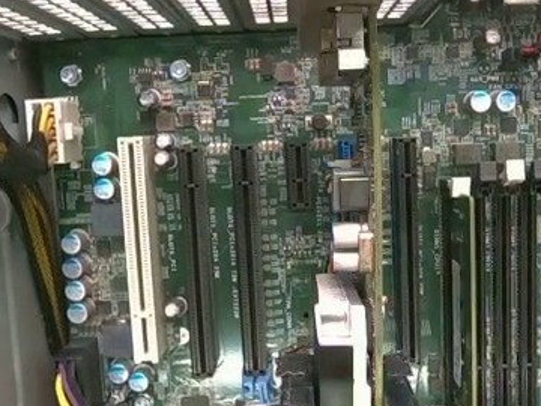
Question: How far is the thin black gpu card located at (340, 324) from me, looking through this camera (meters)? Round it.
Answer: Somewhere near 0.14 meters.

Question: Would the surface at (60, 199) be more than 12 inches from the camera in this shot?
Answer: No.

